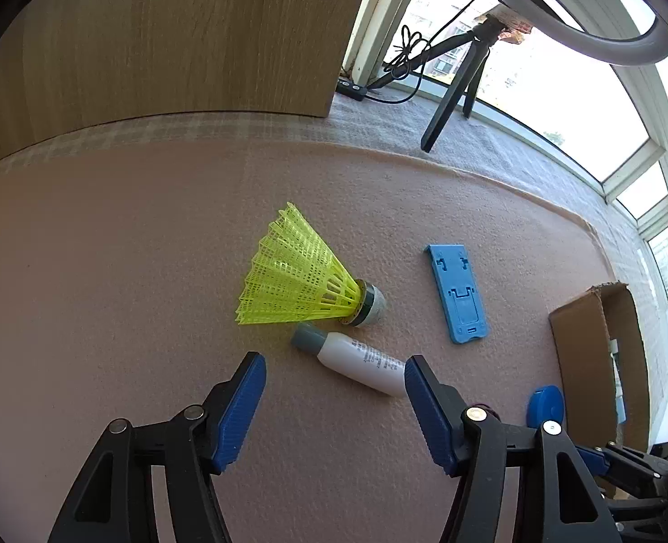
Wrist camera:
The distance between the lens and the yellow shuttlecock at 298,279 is 118 millimeters.
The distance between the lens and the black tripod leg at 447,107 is 250 millimeters.
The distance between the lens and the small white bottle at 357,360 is 139 millimeters.
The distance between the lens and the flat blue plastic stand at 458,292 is 191 millimeters.
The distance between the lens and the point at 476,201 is 259 millimeters.
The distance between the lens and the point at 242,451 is 118 millimeters.
